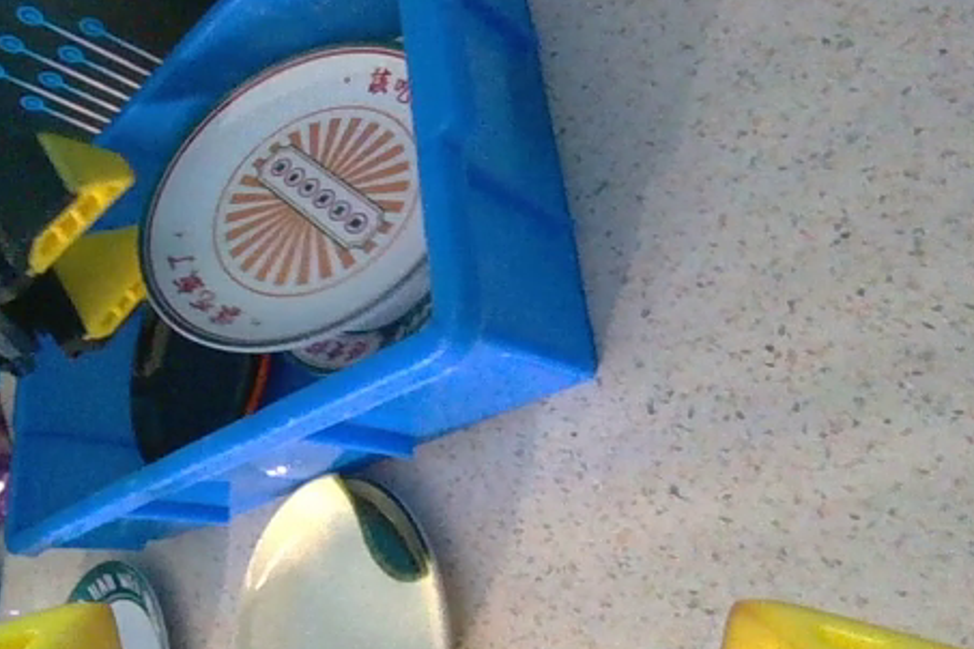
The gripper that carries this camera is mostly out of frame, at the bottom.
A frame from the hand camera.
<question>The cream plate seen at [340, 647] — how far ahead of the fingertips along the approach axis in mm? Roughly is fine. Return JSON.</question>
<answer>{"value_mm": 223}</answer>
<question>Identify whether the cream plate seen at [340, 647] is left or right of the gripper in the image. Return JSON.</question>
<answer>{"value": "left"}</answer>
